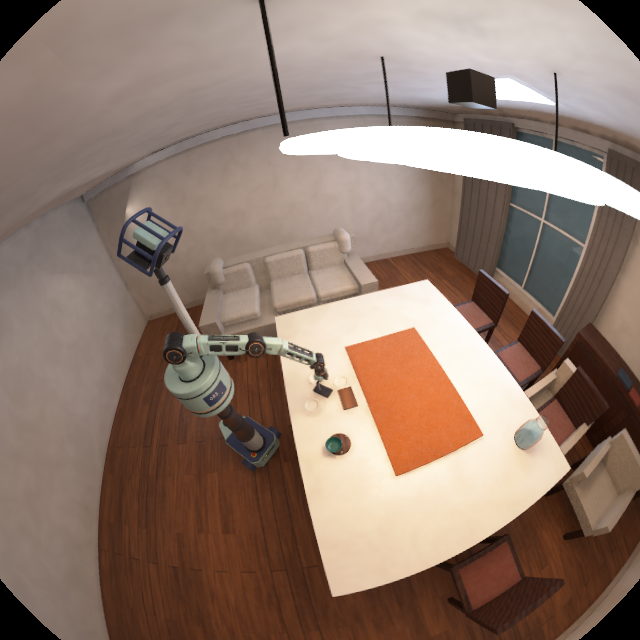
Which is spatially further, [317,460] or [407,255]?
[407,255]

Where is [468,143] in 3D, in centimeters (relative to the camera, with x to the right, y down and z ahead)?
(17.4, -20.7, 20.2)

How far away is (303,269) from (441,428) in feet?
8.072

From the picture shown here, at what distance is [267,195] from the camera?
3257mm

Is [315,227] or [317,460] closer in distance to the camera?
[317,460]

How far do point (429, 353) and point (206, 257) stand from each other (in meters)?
3.491

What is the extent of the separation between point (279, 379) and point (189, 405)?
1.595m

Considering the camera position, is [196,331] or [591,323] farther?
[591,323]

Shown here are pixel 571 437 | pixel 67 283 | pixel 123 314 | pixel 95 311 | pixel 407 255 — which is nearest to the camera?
pixel 571 437

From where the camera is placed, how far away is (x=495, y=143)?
0.184 metres

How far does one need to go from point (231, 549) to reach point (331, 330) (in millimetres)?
2165

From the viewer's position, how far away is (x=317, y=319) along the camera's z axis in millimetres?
2230

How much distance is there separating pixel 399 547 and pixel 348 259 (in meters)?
3.012

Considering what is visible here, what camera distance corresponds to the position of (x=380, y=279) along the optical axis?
3.898 metres

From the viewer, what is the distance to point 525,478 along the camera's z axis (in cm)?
90.5

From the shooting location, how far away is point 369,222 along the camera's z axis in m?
3.883

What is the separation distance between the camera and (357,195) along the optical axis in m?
3.539

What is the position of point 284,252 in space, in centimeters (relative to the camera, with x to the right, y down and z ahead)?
(-44.2, -84.0, 299.2)

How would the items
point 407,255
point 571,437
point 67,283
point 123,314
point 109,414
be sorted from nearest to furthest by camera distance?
point 571,437 < point 67,283 < point 109,414 < point 123,314 < point 407,255

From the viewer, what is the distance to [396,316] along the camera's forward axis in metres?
2.117

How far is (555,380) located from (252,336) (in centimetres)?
252.9

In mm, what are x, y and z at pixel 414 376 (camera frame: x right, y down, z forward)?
(662, 396, 1623)

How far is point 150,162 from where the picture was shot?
7.712 ft
